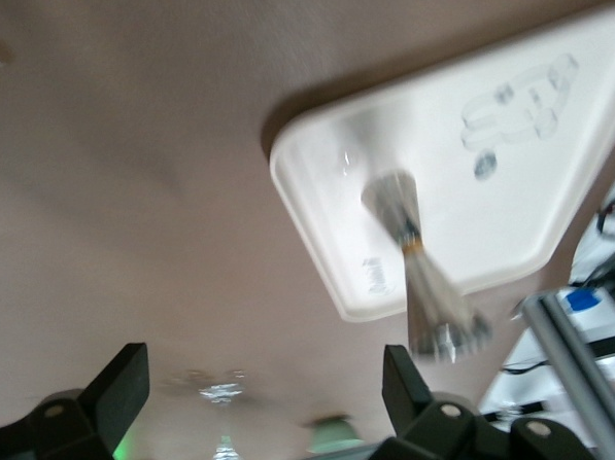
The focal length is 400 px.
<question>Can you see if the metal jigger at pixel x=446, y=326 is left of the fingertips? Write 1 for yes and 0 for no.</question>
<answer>0</answer>
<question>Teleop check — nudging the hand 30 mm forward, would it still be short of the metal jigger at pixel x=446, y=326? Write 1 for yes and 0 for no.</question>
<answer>1</answer>
